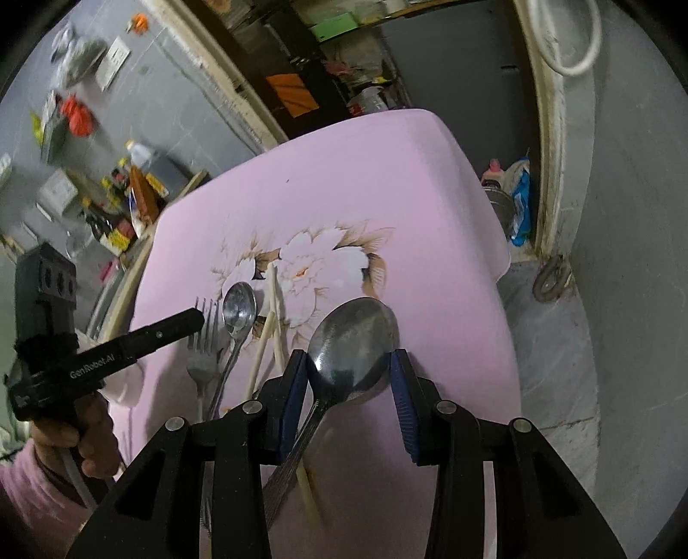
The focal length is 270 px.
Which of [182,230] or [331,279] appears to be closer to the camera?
[331,279]

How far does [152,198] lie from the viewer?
0.603 metres

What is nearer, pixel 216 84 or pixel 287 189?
pixel 287 189

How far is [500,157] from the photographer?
2.784 feet

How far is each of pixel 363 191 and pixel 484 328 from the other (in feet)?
0.490

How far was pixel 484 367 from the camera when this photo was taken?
0.357ft

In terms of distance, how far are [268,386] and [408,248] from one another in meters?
0.114

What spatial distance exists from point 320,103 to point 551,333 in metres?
1.445

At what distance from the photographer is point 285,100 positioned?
109.5 centimetres

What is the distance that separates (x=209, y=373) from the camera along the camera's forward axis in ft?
0.574

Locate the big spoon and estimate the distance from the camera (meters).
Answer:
(354, 339), 0.123 meters

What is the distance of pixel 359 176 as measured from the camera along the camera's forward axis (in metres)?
0.226

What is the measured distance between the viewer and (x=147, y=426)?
0.627 feet

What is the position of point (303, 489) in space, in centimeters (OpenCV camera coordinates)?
(-2.1, 9.9, 10.3)

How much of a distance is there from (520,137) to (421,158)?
3.210ft

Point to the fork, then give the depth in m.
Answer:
(202, 344), 0.188 m

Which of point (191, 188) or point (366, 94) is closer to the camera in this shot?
point (191, 188)

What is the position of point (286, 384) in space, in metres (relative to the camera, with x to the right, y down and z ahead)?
(-0.022, 0.035, 0.093)

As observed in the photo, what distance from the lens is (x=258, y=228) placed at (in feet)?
0.877
